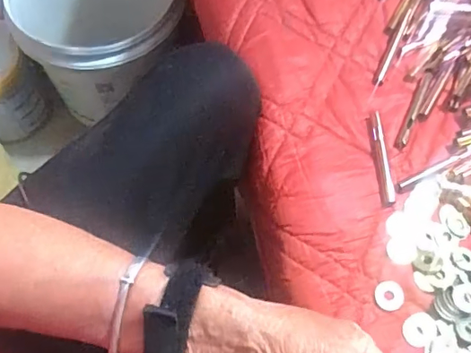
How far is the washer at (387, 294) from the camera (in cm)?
39.8
